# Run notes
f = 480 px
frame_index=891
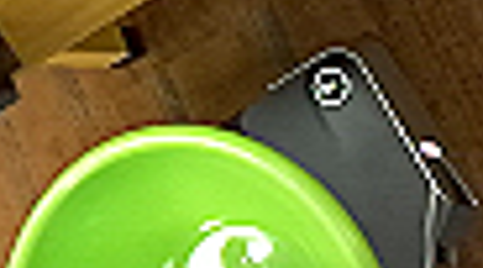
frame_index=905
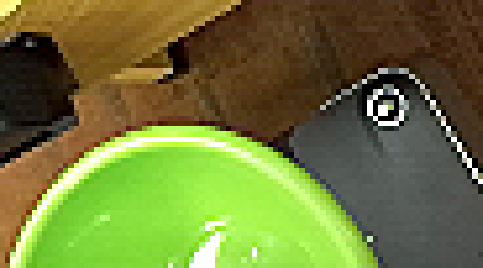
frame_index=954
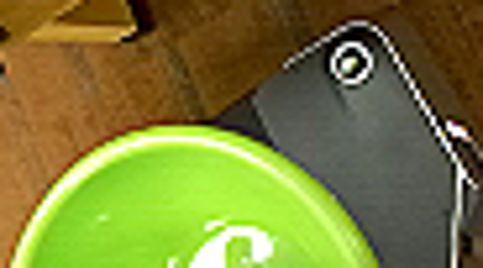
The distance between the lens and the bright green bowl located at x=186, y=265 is 18 centimetres.
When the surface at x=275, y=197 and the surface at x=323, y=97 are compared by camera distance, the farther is the surface at x=323, y=97.
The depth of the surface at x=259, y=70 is 104 centimetres.
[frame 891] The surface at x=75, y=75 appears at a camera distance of 136 centimetres.
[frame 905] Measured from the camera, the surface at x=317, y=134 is 72 centimetres away.
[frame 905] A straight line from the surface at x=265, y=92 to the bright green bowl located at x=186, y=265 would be 93 centimetres long.
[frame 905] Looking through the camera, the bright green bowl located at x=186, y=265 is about 18 centimetres away.
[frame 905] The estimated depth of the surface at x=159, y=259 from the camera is 18 centimetres.
